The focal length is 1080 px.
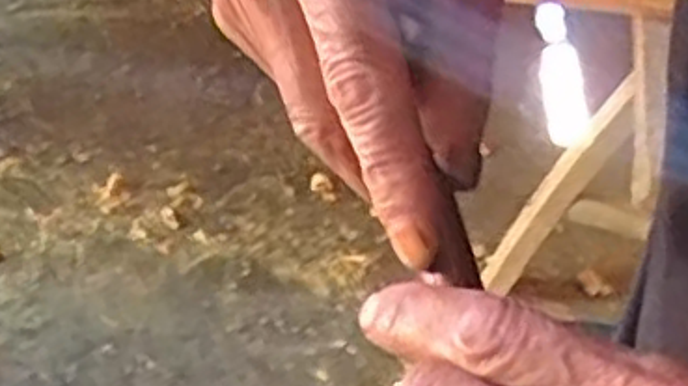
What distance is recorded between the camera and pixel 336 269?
2.033 m

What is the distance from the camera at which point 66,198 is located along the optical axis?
2.053m

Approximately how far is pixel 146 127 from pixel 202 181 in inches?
9.05

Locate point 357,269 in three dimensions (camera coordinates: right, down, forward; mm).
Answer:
(21, 144, 2046)

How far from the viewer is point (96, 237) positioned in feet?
6.494

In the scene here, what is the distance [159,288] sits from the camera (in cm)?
188.8

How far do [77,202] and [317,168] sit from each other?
511 mm

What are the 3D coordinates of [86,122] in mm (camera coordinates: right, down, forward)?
(-552, -152, 2274)

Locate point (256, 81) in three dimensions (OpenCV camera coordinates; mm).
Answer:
(-200, -252, 2429)

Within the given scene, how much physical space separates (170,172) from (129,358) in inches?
20.53

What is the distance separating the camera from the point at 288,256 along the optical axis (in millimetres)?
2044

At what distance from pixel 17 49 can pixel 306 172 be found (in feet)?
2.530

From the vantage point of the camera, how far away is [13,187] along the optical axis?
2.056m

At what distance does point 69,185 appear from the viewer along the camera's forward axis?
6.861 ft

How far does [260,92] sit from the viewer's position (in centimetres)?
237.0

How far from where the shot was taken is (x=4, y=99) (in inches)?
90.76
